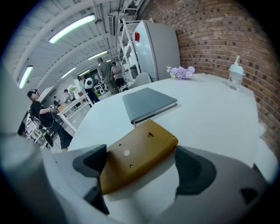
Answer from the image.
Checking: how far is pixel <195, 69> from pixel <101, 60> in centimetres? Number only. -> 273.5
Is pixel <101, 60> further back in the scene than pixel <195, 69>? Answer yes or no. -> Yes
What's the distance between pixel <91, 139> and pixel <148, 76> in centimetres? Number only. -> 105.1
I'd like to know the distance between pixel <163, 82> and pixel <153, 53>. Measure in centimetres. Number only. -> 63.0
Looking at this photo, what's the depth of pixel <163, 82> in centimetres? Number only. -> 41.7
